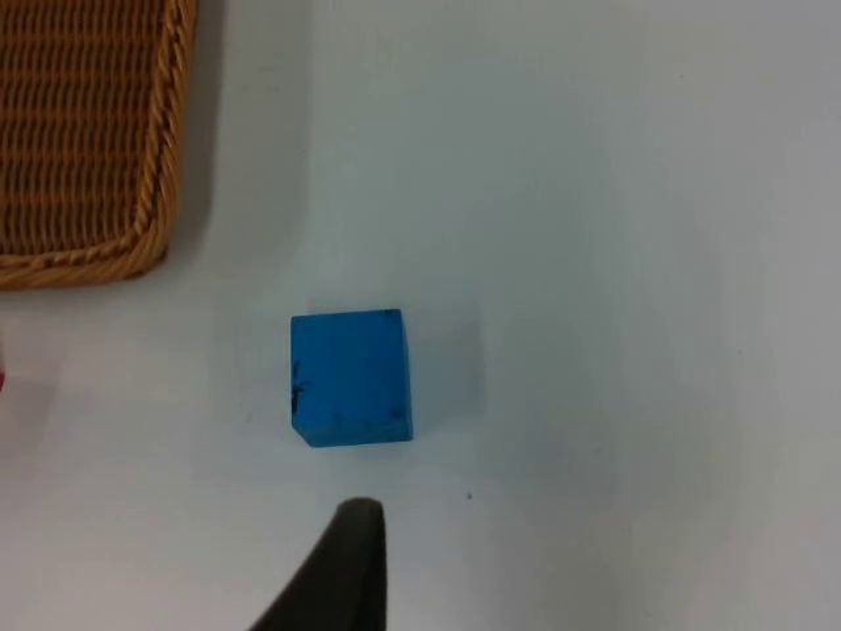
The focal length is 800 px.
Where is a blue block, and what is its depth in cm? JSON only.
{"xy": [351, 400], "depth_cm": 33.9}
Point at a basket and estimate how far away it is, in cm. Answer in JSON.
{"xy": [95, 71], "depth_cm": 44.3}
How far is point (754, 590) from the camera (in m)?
0.353
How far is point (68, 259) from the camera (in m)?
0.348
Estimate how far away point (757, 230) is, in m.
0.408
